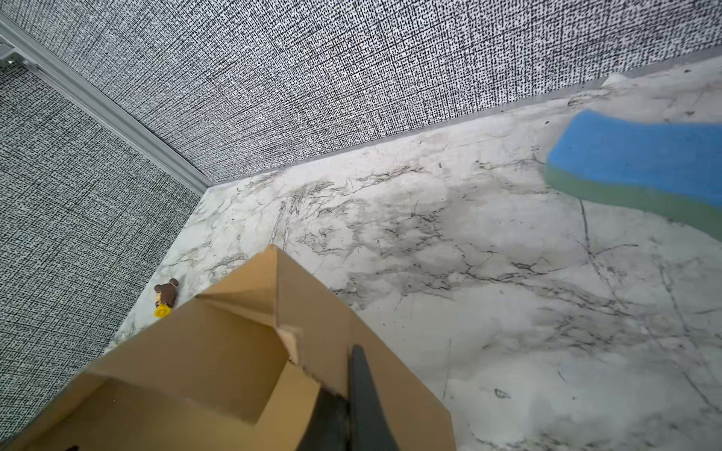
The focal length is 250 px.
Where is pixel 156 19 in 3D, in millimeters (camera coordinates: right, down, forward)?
(-294, -279, 381)

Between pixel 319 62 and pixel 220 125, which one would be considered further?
pixel 220 125

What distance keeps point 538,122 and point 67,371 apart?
86.5 cm

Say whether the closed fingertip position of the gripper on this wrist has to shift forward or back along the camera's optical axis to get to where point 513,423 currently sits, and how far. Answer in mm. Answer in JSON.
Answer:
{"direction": "forward", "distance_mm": 70}

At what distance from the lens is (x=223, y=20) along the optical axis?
1.180 feet

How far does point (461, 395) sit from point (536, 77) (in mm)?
337

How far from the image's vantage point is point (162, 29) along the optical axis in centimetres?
39.1

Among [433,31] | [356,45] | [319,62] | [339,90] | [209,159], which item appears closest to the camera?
[433,31]

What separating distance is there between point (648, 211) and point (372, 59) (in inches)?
12.56

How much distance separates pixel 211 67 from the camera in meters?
0.426

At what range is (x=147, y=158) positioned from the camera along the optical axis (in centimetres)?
62.1

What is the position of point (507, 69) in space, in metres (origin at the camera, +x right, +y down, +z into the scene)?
(0.193, -0.168, 0.308)

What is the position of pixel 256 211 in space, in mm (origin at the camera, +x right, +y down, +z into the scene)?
(-176, -9, 475)

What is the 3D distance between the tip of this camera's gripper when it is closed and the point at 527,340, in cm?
16.0

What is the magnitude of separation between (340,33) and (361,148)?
15.1 centimetres

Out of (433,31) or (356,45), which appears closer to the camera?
(433,31)

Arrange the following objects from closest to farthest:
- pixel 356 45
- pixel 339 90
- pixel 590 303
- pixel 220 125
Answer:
pixel 590 303
pixel 356 45
pixel 339 90
pixel 220 125

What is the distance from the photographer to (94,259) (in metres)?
0.529

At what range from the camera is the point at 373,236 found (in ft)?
0.997

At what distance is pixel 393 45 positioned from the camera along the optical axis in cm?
32.7

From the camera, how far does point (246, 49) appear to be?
1.263ft

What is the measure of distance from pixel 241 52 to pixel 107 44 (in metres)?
0.258

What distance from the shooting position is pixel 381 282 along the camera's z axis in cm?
26.6

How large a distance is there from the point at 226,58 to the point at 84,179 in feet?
1.347

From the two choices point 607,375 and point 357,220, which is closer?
point 607,375

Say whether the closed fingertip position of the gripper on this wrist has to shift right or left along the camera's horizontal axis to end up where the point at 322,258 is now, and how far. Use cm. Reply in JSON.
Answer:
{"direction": "left", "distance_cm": 3.5}

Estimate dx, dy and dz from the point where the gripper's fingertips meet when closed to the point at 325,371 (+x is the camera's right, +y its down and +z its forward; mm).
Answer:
(-6, -9, -22)
